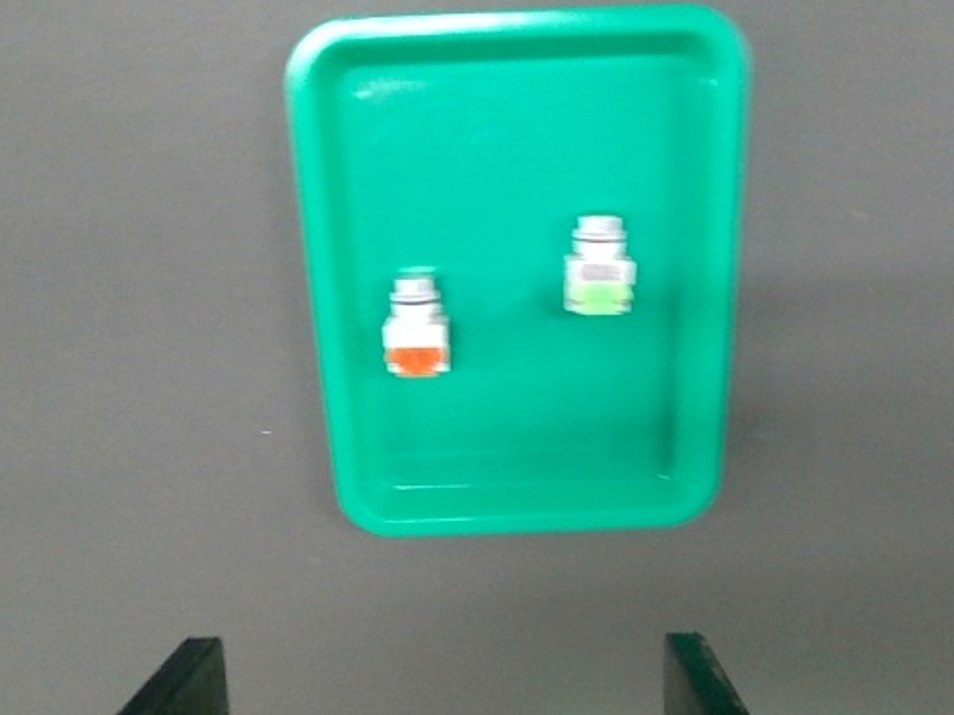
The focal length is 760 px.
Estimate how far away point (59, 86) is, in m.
0.453
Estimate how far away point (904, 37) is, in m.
0.448
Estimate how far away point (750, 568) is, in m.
0.576
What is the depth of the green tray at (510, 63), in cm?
48.6
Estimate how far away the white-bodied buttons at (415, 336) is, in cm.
49.5
